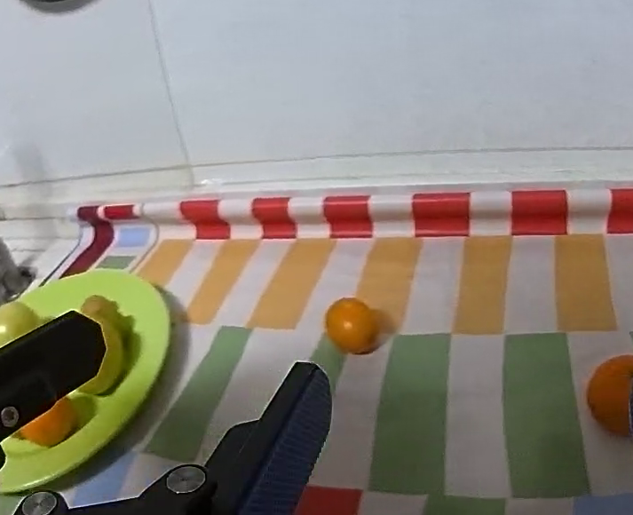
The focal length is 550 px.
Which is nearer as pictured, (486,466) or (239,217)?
(486,466)

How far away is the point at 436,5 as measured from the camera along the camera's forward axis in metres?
0.34

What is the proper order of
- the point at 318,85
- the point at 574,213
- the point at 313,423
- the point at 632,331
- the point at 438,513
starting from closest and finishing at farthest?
1. the point at 313,423
2. the point at 438,513
3. the point at 632,331
4. the point at 574,213
5. the point at 318,85

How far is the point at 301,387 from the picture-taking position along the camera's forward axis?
0.360 feet

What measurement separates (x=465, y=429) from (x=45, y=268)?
0.45 m

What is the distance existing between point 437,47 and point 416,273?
6.34 inches

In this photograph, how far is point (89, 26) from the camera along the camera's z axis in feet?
1.41

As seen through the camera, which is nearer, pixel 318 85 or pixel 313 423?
pixel 313 423

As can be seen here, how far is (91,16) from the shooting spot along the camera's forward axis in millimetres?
424

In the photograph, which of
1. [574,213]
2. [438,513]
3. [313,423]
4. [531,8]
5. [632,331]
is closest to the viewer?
[313,423]

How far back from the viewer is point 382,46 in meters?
0.37

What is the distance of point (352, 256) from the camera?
1.378 ft

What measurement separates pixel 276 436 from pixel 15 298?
20.44 inches

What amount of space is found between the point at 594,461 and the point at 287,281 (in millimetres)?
252

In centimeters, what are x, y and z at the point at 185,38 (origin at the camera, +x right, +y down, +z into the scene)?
(-11.5, -16.9, 41.0)

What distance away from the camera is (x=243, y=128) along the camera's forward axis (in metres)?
0.44

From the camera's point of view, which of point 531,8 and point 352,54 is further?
point 352,54

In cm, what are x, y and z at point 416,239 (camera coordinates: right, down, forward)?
(7.7, -1.4, 41.8)

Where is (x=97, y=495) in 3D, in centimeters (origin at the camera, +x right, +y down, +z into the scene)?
(-13.5, 13.4, 27.9)

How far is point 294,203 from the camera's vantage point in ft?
1.42

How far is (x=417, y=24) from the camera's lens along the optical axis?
13.80 inches

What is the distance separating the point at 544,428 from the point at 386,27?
281 mm

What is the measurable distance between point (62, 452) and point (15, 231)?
1.288 ft
